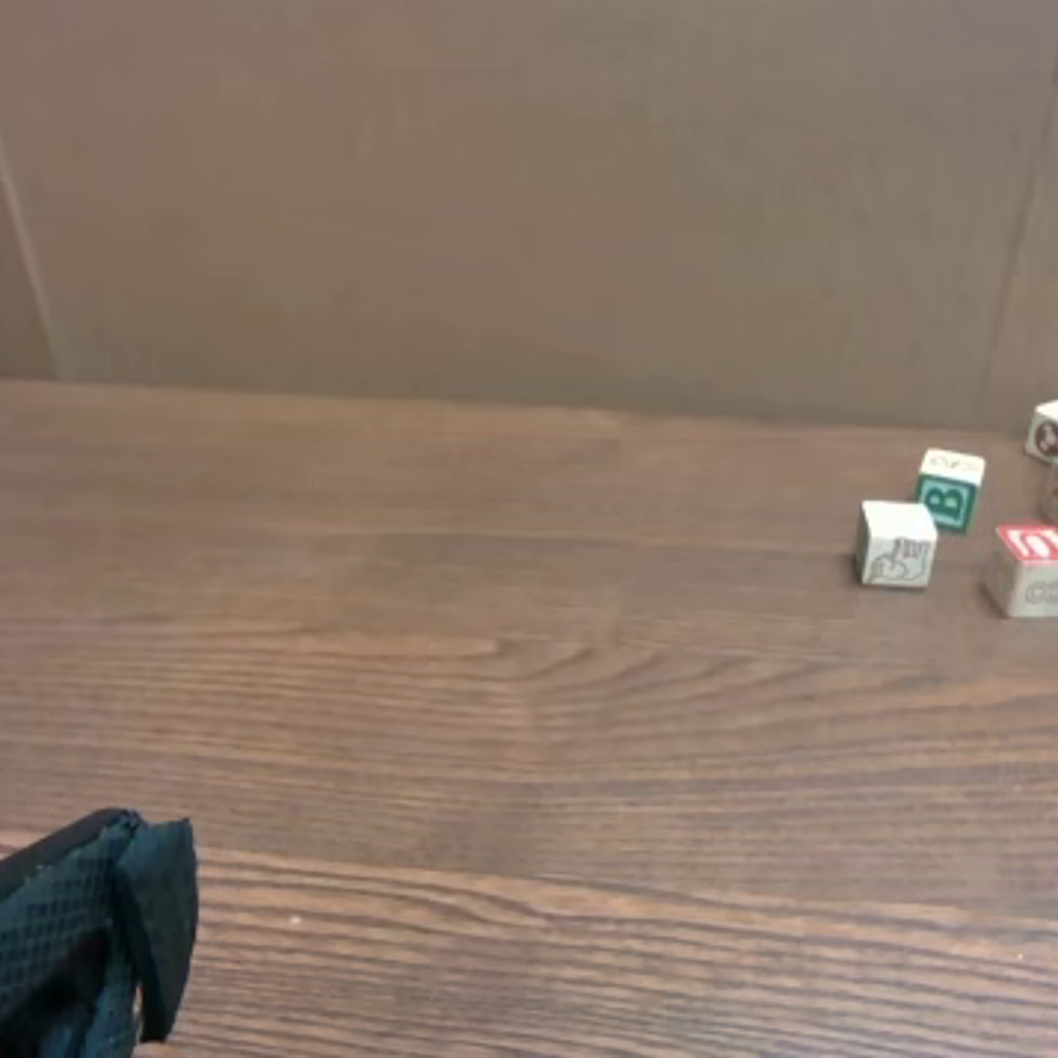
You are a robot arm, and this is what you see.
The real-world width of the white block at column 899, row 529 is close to 3.4 centimeters.
